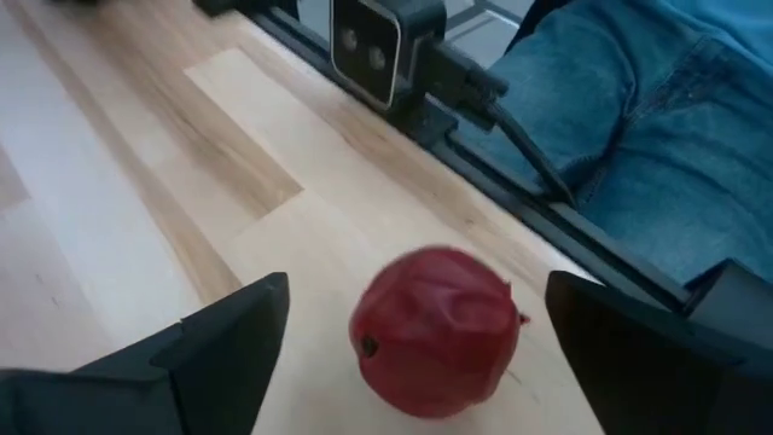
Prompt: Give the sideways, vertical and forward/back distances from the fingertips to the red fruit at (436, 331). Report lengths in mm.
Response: Right by 2 mm, down by 2 mm, back by 16 mm.

